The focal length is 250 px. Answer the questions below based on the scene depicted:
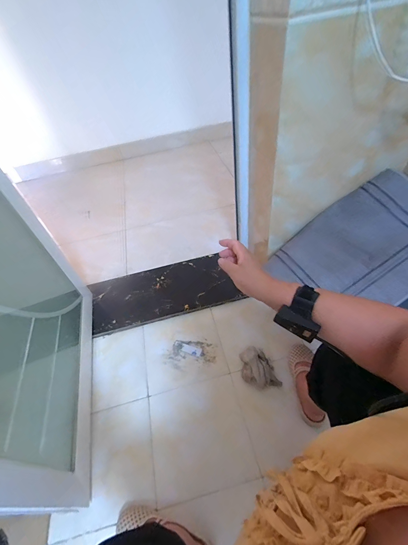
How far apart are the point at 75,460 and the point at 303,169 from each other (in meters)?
1.049

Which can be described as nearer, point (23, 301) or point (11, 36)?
point (23, 301)

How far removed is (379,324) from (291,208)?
0.554m

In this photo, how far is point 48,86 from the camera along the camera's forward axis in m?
2.002

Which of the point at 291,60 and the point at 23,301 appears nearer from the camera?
the point at 291,60

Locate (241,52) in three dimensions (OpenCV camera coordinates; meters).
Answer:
(0.107, -0.633, 0.730)

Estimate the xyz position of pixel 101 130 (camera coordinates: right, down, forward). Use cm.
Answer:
(-90.2, -124.2, 223.1)

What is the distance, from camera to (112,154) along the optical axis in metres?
2.159

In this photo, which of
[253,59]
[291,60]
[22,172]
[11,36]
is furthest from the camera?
[22,172]

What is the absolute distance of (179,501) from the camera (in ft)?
2.279

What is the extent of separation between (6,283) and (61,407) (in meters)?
0.426

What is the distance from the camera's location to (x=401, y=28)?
1.879ft

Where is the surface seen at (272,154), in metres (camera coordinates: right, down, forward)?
(0.200, -0.343, 0.738)

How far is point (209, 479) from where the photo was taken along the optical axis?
73.1cm

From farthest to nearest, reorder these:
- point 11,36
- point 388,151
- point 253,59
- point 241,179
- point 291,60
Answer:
point 11,36 → point 241,179 → point 388,151 → point 253,59 → point 291,60

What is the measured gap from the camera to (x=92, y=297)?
120.8cm

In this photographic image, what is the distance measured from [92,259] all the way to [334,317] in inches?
52.72

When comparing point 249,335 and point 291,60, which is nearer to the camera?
point 291,60

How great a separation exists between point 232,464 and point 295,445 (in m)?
0.195

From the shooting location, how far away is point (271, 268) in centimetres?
89.3

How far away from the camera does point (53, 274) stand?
0.948m

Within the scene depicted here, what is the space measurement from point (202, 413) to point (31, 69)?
8.642ft

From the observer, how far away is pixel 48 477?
22.86 inches
